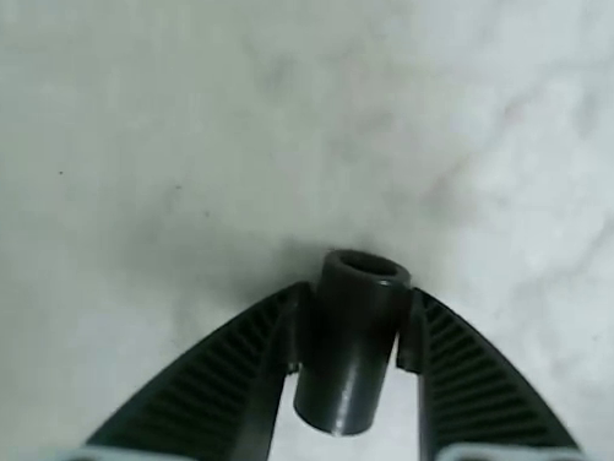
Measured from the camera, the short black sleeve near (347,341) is 0.11 m away.
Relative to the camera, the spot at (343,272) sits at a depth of 0.11 m.
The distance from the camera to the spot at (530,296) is 0.12 m.
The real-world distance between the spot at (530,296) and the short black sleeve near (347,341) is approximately 0.04 m.
